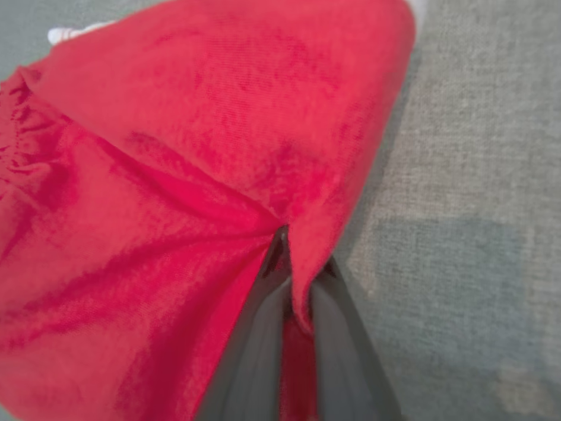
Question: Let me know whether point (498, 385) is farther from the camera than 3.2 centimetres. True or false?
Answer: true

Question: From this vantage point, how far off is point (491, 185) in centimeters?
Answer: 8.1

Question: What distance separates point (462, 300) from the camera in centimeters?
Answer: 8.1

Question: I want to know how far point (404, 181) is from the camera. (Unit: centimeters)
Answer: 8.9

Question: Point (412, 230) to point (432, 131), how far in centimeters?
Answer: 3.1

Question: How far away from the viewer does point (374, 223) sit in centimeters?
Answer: 9.2

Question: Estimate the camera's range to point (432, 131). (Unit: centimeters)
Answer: 8.8

